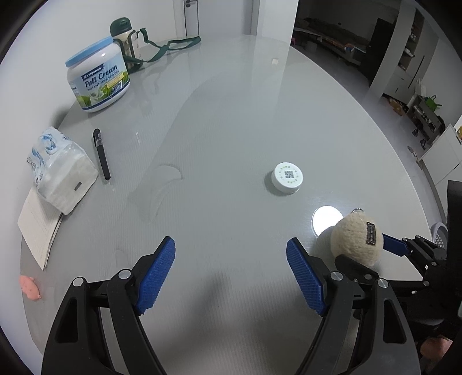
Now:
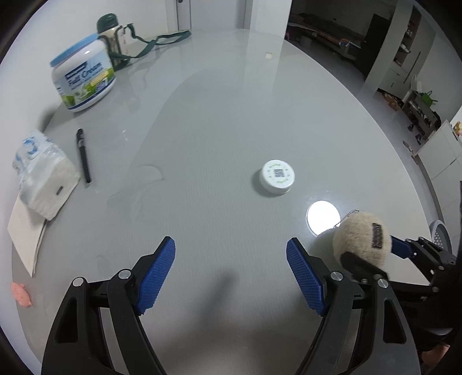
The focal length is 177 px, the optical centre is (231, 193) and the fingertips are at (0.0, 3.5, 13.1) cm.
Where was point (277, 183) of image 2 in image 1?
[287, 183]
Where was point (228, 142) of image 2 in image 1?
[241, 145]
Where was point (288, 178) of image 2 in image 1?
[297, 179]
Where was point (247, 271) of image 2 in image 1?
[250, 270]
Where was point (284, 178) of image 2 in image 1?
[293, 179]
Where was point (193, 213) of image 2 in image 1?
[209, 210]
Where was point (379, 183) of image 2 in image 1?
[379, 186]
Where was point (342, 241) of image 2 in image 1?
[338, 238]
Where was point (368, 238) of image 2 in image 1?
[363, 235]
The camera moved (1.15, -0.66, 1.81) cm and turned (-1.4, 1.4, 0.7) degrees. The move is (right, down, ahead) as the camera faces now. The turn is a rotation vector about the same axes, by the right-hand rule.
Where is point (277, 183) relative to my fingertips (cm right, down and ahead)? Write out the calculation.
Same point in image 1: (287, 183)
Lens distortion: small
Corrected for the turn = (287, 183) rotated by (1.4, -1.4, -0.7) degrees = (282, 178)
Disparity in x = 282 - 277 = 5 px, too small to triangulate
Depth by eye ≈ 18.4 cm
Right of the camera = (x - centre x) · depth / focal length = (277 - 231) · 18.4 / 177 = 4.8 cm
Down from the camera = (y - centre y) · depth / focal length = (183 - 193) · 18.4 / 177 = -1.0 cm
From the fingertips = (right, down, depth) - fingertips = (4.8, -1.0, 18.4) - (0.0, 3.5, 13.1) = (4.8, -4.5, 5.3) cm
Between the fingers? no
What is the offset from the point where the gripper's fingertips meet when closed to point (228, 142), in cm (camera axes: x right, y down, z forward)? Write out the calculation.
Same point in image 1: (241, 145)
Lens distortion: small
Corrected for the turn = (241, 145) rotated by (1.4, -1.4, -0.7) degrees = (236, 140)
Disparity in x = 236 - 228 = 8 px, too small to triangulate
Depth by eye ≈ 22.4 cm
Right of the camera = (x - centre x) · depth / focal length = (228 - 231) · 22.4 / 177 = -0.4 cm
Down from the camera = (y - centre y) · depth / focal length = (142 - 193) · 22.4 / 177 = -6.5 cm
From the fingertips = (right, down, depth) - fingertips = (-0.4, -6.5, 22.4) - (0.0, 3.5, 13.1) = (-0.4, -10.0, 9.3) cm
Between the fingers? no
